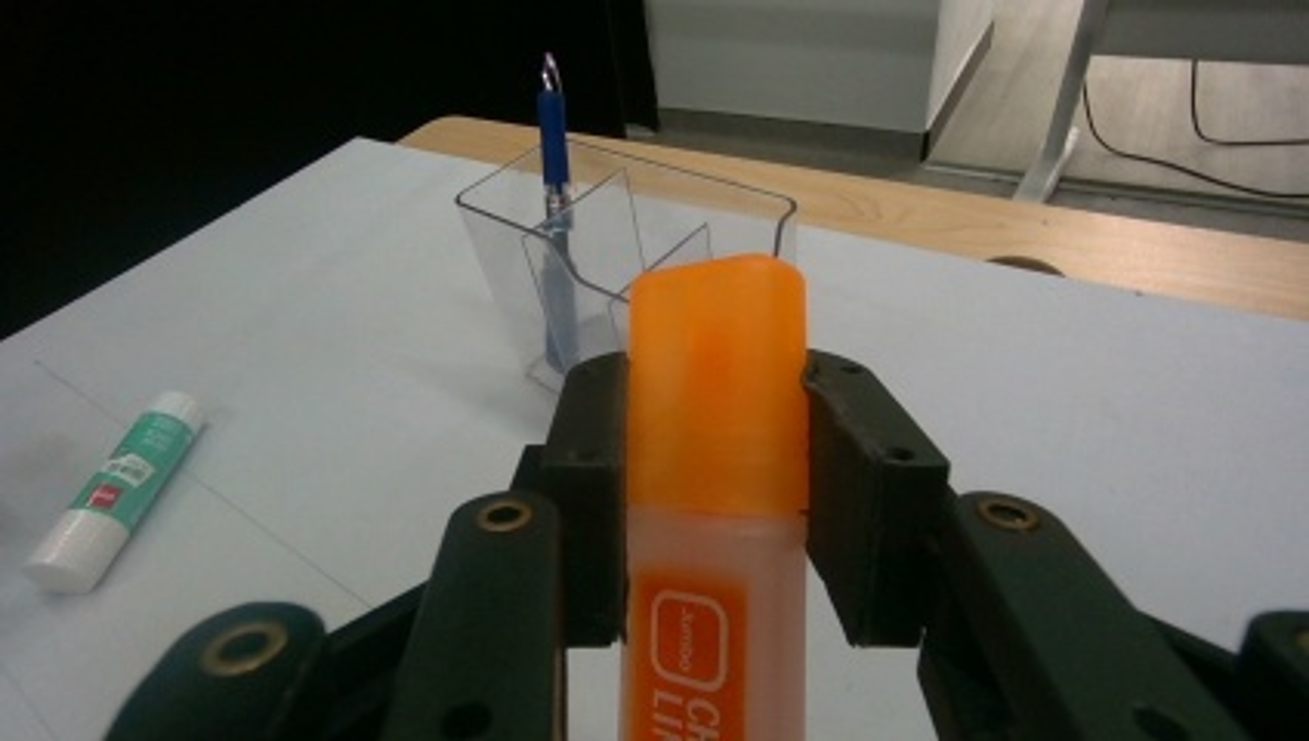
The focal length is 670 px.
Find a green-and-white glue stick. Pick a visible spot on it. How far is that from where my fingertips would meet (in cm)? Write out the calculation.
Where the fingertips would meet: pixel (705, 421), depth ≈ 11.2 cm
Green-and-white glue stick: pixel (75, 554), depth ≈ 27.1 cm
Ahead = object depth − fingertip depth = 27.1 − 11.2 = 15.9 cm
Right of the fingertips ≈ -24.3 cm
Down from the fingertips ≈ 6.6 cm
Straight-line distance = √(ahead² + right² + down²) = √(15.9² + (-24.3)² + 6.6²) = 29.8 cm
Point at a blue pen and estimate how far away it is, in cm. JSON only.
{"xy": [557, 276], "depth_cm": 25.0}
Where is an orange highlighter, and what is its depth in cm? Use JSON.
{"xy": [714, 347], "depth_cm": 9.3}
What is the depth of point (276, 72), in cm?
94.7
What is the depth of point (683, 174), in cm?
26.2
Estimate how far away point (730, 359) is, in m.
0.093
